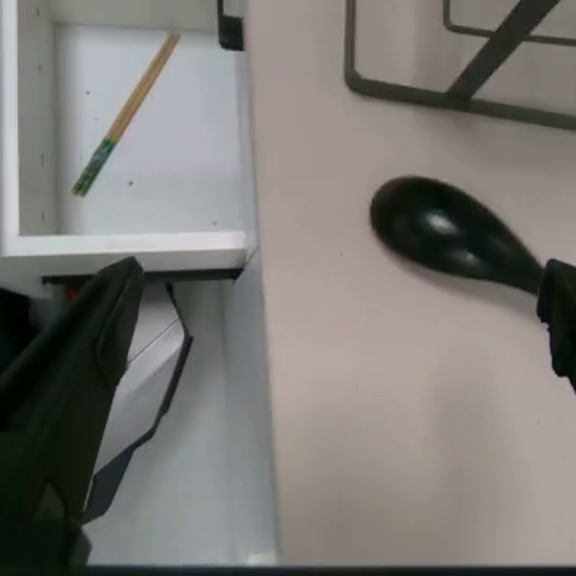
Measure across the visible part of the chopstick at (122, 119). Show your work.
Physical size ~ 22.0 cm
Edges: (77, 194), (176, 33)
Size in the image = sqrt((176 - 77)**2 + (194 - 33)**2) = 189 px
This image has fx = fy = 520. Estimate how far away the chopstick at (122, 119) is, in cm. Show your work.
Depth = focal length * physical size / size in the image = 520 * 22.0 / 189 = 60.5 cm
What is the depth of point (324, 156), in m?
0.205
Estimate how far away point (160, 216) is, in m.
0.601
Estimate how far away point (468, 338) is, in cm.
21.0
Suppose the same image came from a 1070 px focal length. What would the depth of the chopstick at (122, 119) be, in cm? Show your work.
Depth = focal length * physical size / size in the image = 1070 * 22.0 / 189 = 124.6 cm
